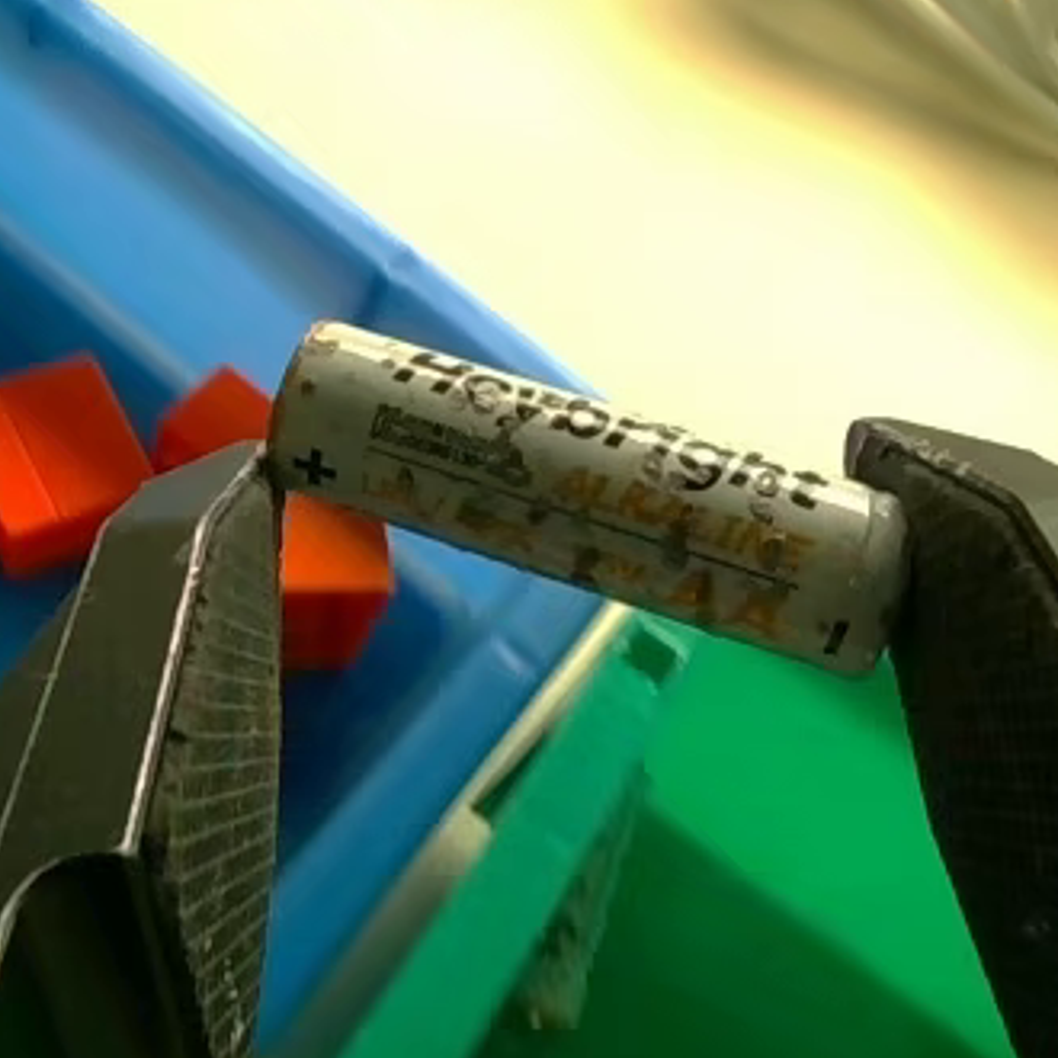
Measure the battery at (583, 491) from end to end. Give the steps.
True size ≈ 4.7 cm
Endpoints: (279, 393), (898, 594)
Apparent size = √((898 − 279)² + (594 − 393)²) = 651 px
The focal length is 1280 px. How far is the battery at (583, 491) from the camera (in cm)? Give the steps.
Depth = focal length × true size ÷ apparent size = 1280 × 4.7 ÷ 651 = 9.2 cm
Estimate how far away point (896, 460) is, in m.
0.095
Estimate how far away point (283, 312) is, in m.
0.233
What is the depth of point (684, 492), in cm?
9.2
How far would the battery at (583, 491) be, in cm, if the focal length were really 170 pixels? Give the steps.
Depth = focal length × true size ÷ apparent size = 170 × 4.7 ÷ 651 = 1.2 cm
